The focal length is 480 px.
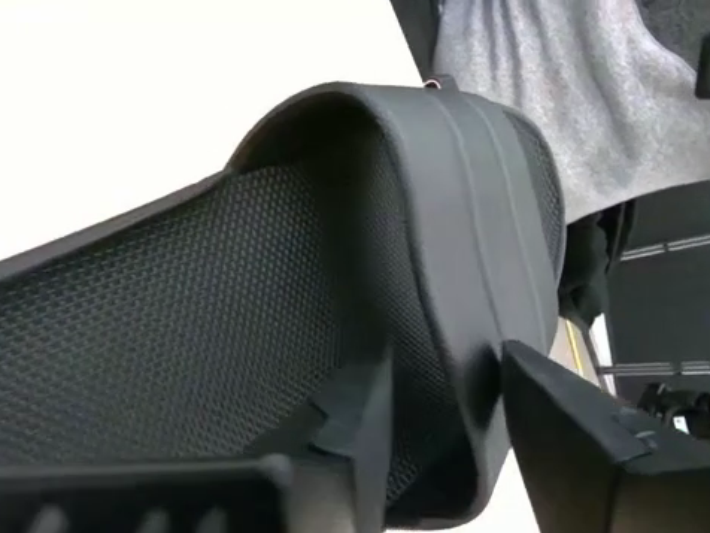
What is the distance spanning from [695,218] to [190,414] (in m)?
2.25

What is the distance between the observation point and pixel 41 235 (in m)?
0.24

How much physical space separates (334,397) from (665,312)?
2.33 meters

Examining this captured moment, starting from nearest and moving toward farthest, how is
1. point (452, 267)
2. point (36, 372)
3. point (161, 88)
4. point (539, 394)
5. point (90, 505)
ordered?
point (90, 505) → point (539, 394) → point (452, 267) → point (36, 372) → point (161, 88)

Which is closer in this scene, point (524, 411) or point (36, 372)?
point (524, 411)

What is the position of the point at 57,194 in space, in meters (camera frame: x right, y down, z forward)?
(-0.145, -0.035, 0.251)

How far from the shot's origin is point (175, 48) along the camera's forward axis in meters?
0.30

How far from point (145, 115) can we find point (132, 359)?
193mm

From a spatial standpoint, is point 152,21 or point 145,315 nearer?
point 145,315

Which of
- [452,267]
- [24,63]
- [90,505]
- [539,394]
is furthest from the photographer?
[24,63]

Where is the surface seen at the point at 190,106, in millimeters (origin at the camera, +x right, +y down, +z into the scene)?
(-98, -96, 303)

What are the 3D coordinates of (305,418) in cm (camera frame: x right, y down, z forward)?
(-0.7, 2.2, 6.9)

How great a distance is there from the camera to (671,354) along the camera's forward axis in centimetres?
195.8

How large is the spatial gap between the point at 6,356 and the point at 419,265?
0.353ft

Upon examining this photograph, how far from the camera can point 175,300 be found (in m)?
0.14

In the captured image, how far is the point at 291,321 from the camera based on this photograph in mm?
149

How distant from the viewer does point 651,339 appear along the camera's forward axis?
6.612 feet

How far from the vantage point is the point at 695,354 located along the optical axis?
6.201ft

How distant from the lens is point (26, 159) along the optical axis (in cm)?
24.6

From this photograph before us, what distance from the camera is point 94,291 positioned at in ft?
0.44

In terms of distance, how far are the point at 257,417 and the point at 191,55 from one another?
0.25m

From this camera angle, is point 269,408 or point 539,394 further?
point 269,408

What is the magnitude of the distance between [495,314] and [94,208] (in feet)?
0.74
